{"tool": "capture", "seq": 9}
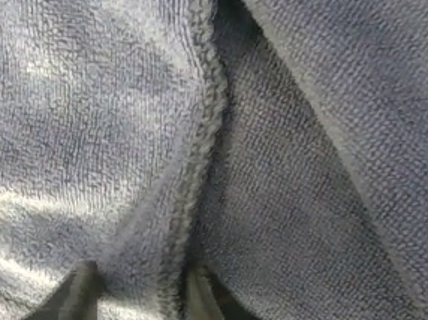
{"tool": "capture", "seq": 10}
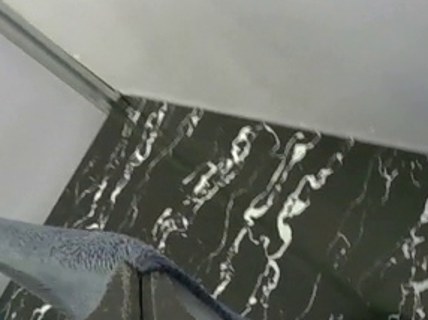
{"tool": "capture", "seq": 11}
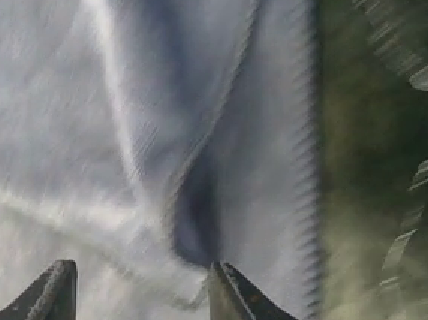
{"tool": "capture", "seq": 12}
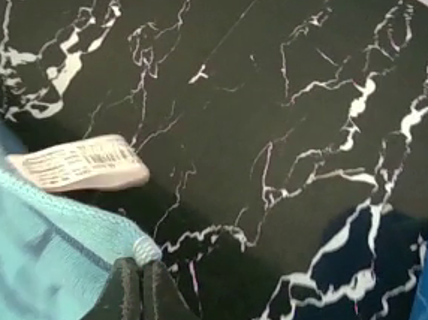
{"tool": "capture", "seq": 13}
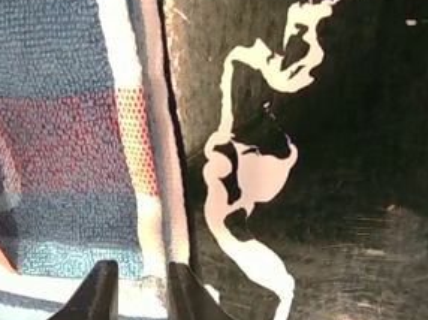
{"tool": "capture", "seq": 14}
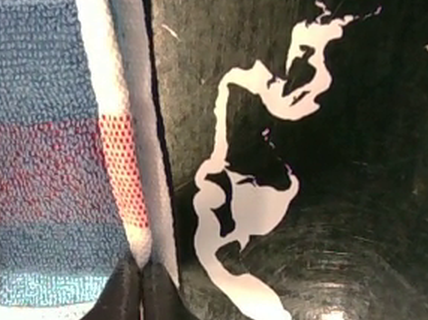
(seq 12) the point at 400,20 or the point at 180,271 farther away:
the point at 400,20
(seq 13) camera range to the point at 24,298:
18.4 cm
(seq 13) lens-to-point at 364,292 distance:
15.6 cm
